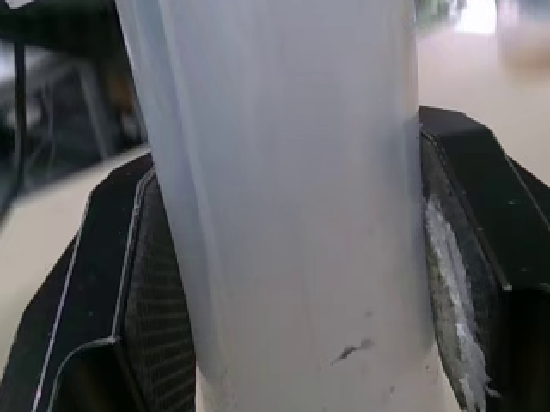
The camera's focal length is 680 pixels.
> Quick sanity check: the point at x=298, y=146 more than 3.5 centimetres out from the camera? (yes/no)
Yes.
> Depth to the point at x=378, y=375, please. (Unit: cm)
Around 9.1 centimetres.
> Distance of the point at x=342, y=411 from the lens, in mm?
Around 93 millimetres.
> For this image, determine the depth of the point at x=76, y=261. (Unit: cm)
Around 6.9 centimetres.
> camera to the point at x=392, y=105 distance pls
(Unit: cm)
Around 7.8 centimetres.
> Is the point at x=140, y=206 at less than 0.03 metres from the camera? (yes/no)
No.
